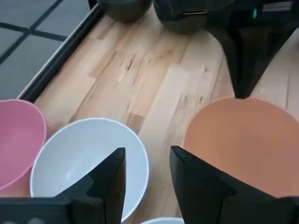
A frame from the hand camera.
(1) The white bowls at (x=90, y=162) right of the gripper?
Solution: No.
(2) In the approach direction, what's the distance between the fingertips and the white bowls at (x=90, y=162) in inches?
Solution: 7.4 inches.
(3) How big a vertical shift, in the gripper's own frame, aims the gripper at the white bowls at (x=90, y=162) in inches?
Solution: Down by 4.7 inches.
